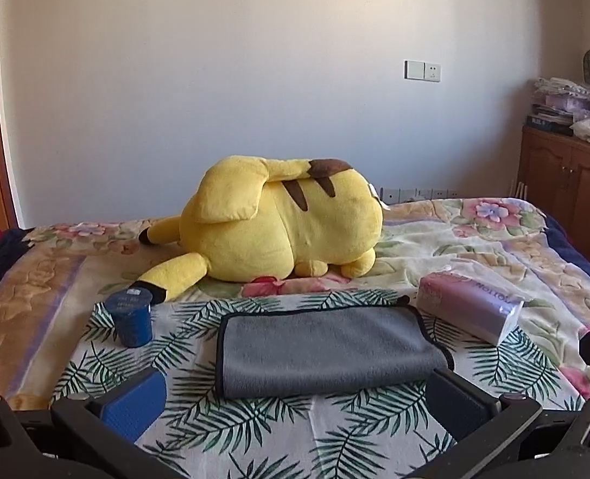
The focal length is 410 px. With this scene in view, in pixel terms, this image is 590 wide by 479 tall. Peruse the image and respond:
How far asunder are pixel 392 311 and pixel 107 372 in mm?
420

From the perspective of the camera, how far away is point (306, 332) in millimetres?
549

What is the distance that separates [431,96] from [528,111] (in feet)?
1.816

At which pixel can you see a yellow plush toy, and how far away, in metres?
(283,224), 0.730 metres

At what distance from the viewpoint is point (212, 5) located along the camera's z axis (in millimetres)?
1436

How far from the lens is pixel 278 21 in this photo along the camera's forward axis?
149.6 cm

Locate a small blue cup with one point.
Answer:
(128,316)

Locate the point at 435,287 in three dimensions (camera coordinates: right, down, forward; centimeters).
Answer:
(21.3, 7.1, 58.8)

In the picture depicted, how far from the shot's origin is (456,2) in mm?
1507

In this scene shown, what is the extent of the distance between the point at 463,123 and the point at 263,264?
1442 mm

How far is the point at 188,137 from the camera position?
1.641 m

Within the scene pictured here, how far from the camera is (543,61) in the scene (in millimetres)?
1616

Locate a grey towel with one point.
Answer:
(327, 352)

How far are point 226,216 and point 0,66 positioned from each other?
160.4cm

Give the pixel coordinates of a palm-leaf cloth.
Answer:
(196, 422)

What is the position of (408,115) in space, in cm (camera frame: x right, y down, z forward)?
(49.9, -56.0, 169.7)

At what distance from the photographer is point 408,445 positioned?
37.1 centimetres

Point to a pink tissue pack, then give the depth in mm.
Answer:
[470,305], 544 mm

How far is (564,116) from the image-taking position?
1.468 m

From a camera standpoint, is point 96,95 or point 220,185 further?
point 96,95

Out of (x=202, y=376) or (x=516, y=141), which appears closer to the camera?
(x=202, y=376)

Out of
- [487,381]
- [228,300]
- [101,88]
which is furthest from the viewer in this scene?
[101,88]
